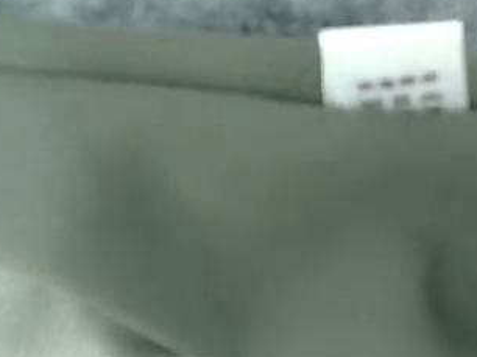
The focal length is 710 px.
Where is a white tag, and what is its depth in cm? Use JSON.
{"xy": [395, 66], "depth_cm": 8.9}
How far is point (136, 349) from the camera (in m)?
0.116
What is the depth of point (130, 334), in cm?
11.4
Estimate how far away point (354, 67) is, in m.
0.089
